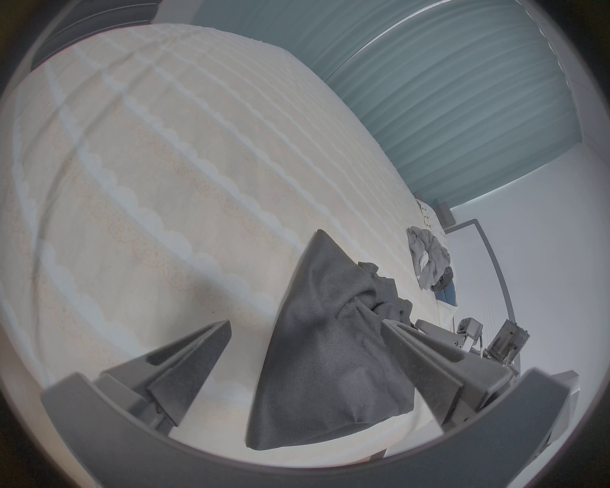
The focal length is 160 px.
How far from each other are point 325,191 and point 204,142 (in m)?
0.185

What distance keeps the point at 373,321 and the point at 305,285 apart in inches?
4.30

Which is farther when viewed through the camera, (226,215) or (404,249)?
(404,249)

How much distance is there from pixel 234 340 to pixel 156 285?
0.222 feet

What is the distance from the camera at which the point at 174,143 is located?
11.7 centimetres

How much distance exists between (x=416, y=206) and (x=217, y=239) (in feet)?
4.341

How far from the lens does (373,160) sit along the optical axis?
593 mm

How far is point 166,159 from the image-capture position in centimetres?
11.0

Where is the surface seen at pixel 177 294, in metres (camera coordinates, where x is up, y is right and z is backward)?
(-0.034, -0.088, -0.093)

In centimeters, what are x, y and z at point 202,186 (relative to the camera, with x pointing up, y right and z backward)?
(5.2, -9.2, -12.9)

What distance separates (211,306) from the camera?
10.6 centimetres

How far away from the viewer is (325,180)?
272mm

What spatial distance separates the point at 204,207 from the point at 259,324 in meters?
0.109

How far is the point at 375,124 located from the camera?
110.5 centimetres

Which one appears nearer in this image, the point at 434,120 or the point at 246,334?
the point at 246,334

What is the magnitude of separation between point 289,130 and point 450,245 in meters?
1.597

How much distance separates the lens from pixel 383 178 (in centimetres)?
60.2

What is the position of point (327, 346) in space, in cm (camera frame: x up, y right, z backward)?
(-9.6, 2.1, -14.0)

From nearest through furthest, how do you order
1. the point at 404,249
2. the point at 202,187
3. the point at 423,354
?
the point at 423,354
the point at 202,187
the point at 404,249

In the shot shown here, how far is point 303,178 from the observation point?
9.10 inches

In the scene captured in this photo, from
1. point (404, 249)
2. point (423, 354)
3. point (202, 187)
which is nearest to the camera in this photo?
point (423, 354)

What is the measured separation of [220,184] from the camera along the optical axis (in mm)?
142
